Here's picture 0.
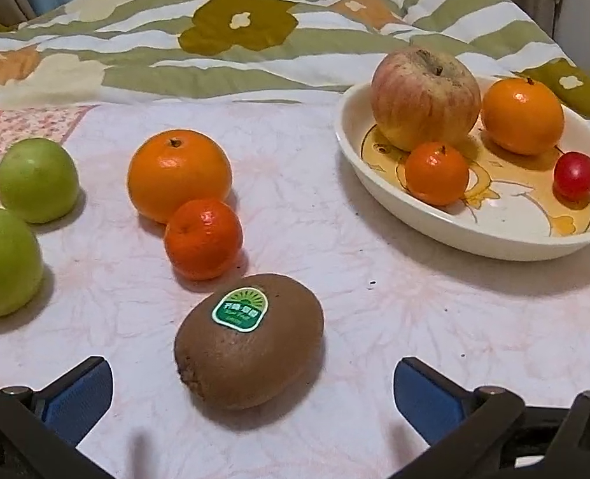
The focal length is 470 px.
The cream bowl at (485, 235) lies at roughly 0.21 metres from the camera.
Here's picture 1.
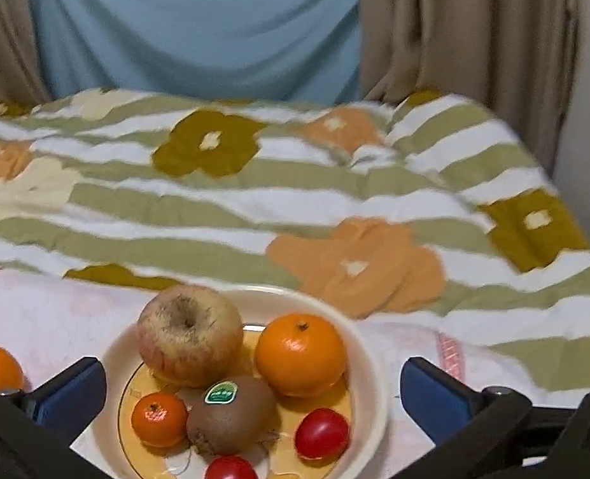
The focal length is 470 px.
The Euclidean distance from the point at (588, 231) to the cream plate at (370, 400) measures 1.10 metres.
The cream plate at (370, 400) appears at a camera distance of 0.29 metres.
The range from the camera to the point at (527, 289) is 0.67 metres.
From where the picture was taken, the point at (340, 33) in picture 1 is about 1.40 metres away.
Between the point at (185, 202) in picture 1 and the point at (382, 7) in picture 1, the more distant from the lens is the point at (382, 7) in picture 1.
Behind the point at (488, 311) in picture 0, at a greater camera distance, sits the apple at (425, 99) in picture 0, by 0.04 metres.
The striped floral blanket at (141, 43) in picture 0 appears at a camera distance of 0.92 metres.
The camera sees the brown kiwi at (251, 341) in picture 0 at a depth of 0.16 metres.
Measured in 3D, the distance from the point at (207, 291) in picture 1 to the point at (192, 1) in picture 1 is 1.36 metres.
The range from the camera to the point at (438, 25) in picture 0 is 1.04 metres.
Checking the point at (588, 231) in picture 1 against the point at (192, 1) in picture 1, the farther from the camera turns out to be the point at (192, 1) in picture 1.
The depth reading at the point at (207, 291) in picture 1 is 0.32 metres.
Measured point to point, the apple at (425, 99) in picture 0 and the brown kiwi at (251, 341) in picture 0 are 0.18 metres apart.
